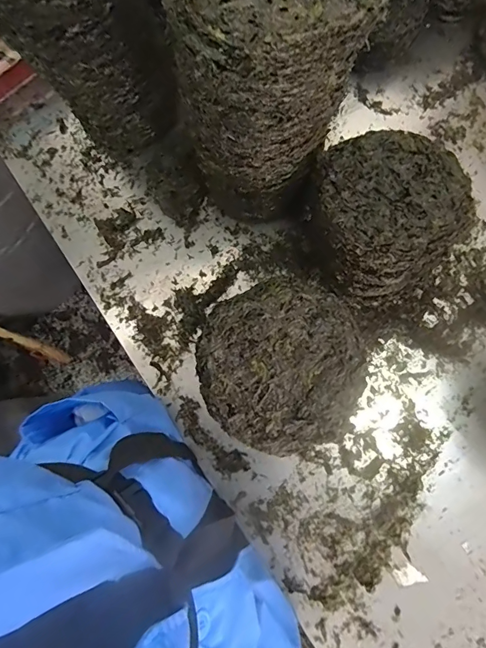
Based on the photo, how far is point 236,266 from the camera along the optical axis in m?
0.70

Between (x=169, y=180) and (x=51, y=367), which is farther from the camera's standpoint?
(x=51, y=367)

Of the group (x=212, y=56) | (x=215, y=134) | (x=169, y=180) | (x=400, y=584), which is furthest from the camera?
(x=169, y=180)

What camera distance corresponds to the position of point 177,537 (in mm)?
394

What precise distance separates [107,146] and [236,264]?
0.35m

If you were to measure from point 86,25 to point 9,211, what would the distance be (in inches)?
24.68

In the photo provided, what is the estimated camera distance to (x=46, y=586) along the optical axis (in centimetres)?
20.8

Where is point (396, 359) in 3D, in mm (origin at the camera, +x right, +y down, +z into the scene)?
(250, 53, 640)

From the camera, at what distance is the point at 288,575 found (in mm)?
617

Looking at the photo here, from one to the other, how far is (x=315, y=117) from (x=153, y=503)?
437mm

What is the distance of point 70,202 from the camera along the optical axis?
76.3 centimetres

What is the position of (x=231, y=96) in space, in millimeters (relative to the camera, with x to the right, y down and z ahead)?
(-10, -231, 382)

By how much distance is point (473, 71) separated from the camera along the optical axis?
27.97 inches

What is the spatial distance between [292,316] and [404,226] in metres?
0.18

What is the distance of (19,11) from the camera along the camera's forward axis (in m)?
0.42

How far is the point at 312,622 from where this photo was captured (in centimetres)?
60.6

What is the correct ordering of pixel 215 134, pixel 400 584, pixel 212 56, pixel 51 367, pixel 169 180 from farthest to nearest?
pixel 51 367 → pixel 169 180 → pixel 400 584 → pixel 215 134 → pixel 212 56

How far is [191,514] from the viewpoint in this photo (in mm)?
430

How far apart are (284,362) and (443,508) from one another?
13.77 inches

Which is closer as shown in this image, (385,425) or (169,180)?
(385,425)

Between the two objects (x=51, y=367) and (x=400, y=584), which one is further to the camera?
(x=51, y=367)

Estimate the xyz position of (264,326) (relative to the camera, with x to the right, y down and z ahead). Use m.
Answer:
(0.027, 0.000, 0.477)

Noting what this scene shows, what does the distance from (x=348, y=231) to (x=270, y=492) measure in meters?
0.41
